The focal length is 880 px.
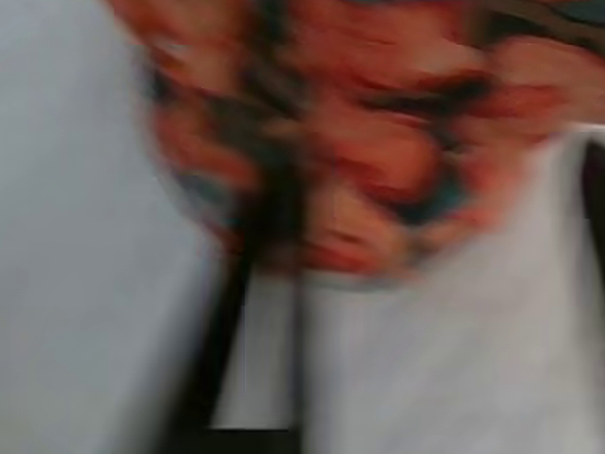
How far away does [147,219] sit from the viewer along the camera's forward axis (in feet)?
2.452

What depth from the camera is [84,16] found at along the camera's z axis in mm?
799

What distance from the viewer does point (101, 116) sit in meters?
0.776

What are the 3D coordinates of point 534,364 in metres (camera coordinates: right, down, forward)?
(0.176, 0.104, 0.659)

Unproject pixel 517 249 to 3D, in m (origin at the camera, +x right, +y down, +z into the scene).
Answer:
(0.168, 0.017, 0.679)

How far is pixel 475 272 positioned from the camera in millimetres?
682

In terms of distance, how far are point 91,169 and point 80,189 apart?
0.020 meters

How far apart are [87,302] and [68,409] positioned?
0.087 metres

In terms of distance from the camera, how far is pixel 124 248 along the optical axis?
2.447 ft

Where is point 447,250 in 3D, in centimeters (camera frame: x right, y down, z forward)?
(11.5, 1.8, 68.9)

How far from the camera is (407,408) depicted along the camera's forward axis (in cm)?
67.3

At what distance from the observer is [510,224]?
2.250 ft

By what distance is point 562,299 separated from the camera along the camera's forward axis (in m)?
0.663

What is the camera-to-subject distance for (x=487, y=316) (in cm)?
67.3
